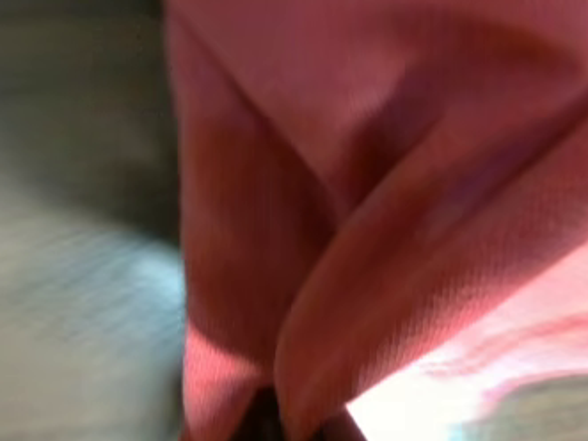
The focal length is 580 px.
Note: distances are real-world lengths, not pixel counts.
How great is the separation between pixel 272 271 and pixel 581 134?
59mm

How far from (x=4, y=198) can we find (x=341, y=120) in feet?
0.19

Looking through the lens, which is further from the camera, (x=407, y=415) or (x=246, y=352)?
(x=407, y=415)

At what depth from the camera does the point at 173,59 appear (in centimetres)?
8.6

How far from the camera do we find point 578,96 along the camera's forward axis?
0.10 m

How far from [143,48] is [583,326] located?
103 mm

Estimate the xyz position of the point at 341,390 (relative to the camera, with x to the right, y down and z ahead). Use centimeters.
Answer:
(0.8, 3.0, 10.2)

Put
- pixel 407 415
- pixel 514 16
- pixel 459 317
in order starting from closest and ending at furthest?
pixel 514 16 < pixel 459 317 < pixel 407 415

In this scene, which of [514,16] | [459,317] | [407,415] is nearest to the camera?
[514,16]

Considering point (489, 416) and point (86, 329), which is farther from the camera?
point (489, 416)

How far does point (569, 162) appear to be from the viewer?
100 millimetres

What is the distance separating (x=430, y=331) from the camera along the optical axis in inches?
4.20

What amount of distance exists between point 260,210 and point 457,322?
4.3 centimetres

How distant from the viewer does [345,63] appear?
0.09 metres

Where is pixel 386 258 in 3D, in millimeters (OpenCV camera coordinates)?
(16, 7, 103)

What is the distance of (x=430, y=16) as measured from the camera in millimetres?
86

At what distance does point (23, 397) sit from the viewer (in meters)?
0.12

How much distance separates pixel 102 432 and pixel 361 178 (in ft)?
0.26

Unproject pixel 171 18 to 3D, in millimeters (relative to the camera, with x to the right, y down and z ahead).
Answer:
(-18, -29, 83)

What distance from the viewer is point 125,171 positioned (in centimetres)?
9.5

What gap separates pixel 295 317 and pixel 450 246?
0.100 feet

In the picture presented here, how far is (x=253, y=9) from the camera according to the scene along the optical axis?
83mm
